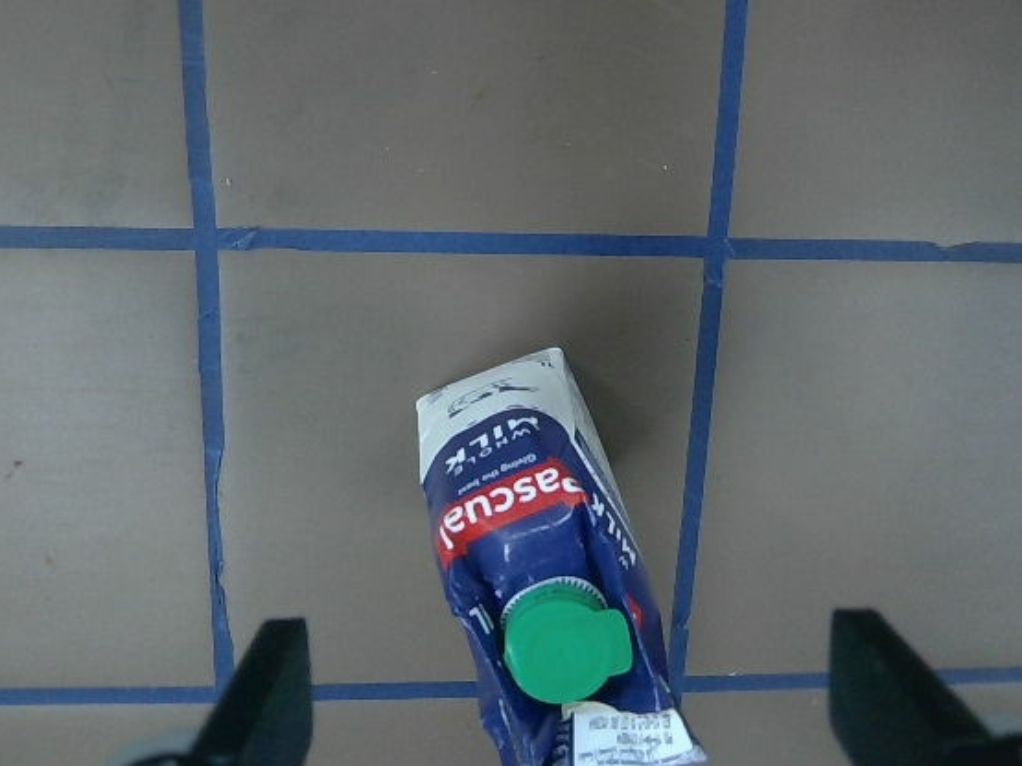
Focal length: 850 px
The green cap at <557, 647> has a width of 3 centimeters.
